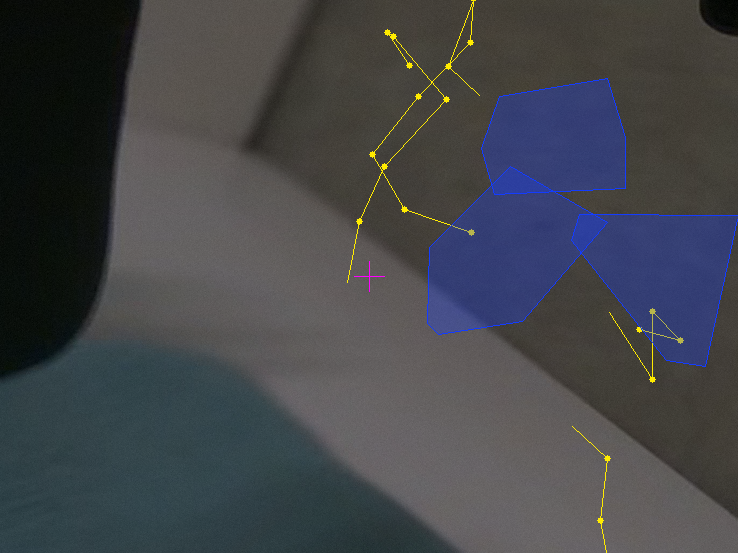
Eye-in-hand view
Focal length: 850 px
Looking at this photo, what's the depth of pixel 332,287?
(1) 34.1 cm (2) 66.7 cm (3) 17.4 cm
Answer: (2) 66.7 cm
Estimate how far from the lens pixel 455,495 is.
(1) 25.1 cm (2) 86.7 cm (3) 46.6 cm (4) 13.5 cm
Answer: (3) 46.6 cm
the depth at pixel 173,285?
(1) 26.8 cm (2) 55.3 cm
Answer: (2) 55.3 cm
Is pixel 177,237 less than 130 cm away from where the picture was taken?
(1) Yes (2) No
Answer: (1) Yes
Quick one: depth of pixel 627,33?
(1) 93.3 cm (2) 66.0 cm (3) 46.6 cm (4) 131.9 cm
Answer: (2) 66.0 cm
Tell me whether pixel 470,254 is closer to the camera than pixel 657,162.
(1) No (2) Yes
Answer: (1) No
